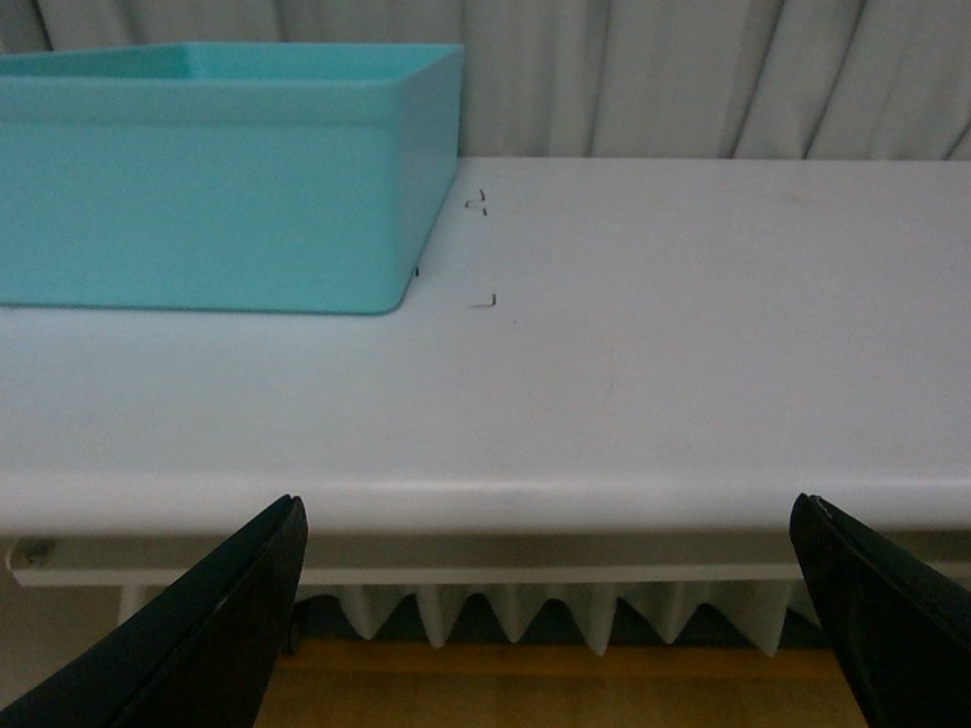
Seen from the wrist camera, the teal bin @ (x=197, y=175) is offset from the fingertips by 141mm to the left.
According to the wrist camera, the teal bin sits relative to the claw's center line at 9mm up.
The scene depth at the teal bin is 278mm.
